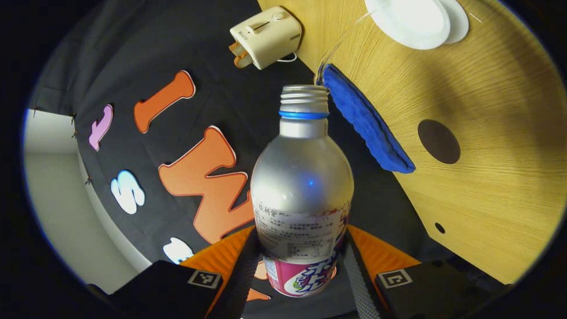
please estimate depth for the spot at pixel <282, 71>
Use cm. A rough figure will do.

56cm

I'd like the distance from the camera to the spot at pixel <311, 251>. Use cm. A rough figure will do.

10cm

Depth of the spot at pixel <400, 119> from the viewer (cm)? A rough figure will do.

31cm

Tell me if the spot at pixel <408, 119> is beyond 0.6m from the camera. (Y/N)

N

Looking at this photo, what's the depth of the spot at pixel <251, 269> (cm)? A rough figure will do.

11cm

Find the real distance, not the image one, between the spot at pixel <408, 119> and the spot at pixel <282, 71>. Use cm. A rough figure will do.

45cm

